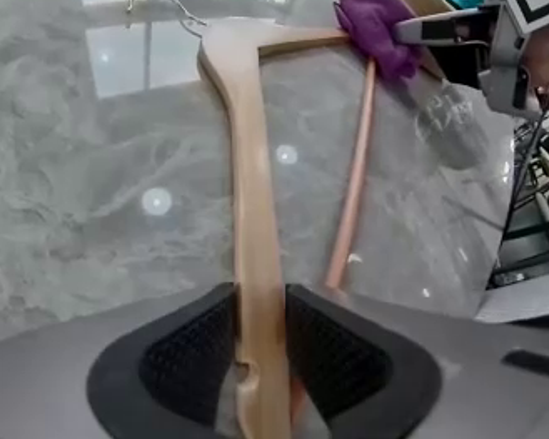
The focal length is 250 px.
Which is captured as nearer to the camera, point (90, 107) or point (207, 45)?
point (90, 107)

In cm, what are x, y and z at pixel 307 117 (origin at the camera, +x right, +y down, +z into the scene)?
(2.6, -7.4, 17.5)

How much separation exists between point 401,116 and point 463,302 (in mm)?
186

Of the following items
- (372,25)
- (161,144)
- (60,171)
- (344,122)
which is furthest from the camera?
(372,25)

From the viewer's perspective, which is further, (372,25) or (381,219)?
(372,25)

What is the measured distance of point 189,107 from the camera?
5.35 inches

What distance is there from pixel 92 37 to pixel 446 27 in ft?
1.03

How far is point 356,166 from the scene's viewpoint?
0.17 metres

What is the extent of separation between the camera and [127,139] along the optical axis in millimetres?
115

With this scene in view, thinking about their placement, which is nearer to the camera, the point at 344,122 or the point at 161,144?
the point at 161,144

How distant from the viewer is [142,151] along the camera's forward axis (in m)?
0.12

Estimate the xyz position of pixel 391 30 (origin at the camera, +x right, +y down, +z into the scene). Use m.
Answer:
(0.140, -0.208, 0.224)

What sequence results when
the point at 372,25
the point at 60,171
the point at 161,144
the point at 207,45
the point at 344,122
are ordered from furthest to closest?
1. the point at 372,25
2. the point at 344,122
3. the point at 207,45
4. the point at 161,144
5. the point at 60,171

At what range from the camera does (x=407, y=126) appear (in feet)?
0.77

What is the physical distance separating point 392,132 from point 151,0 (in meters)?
0.26

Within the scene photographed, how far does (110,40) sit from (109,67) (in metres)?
0.03

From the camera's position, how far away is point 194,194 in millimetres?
123

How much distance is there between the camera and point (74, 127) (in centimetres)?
10.3

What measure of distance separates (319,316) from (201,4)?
261 mm

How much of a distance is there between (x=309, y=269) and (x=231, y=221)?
0.05 meters

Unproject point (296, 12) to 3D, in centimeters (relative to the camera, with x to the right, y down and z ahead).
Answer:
(3.0, -24.4, 23.6)

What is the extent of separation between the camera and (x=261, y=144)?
138 millimetres

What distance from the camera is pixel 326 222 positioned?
0.15m
